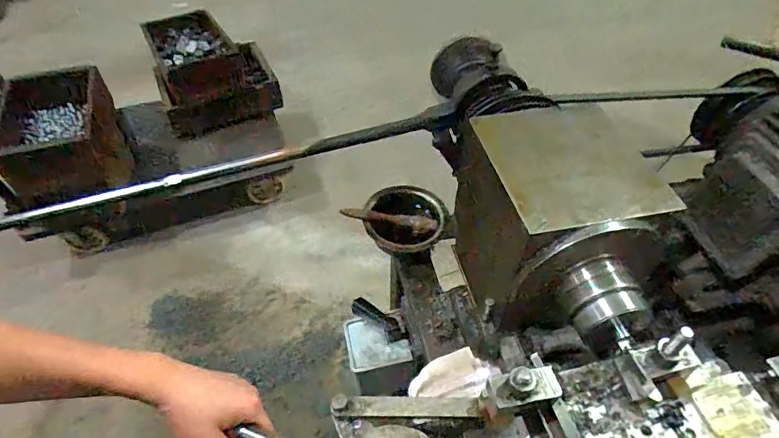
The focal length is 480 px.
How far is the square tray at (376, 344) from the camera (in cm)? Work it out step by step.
Opposite edges: (347, 355), (408, 341)
Physical span ≈ 9.4 cm
Span in the image = √((408 - 347)² + (355 - 341)²) = 63 px
Depth = focal length · physical span / span in the image = 480 · 9.4 / 63 = 71.6 cm
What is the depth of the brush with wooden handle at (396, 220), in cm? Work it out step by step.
Opposite edges: (344, 208), (436, 229)
Physical span ≈ 14.8 cm
Span in the image = √((436 - 344)² + (229 - 208)²) = 94 px
Depth = focal length · physical span / span in the image = 480 · 14.8 / 94 = 75.6 cm
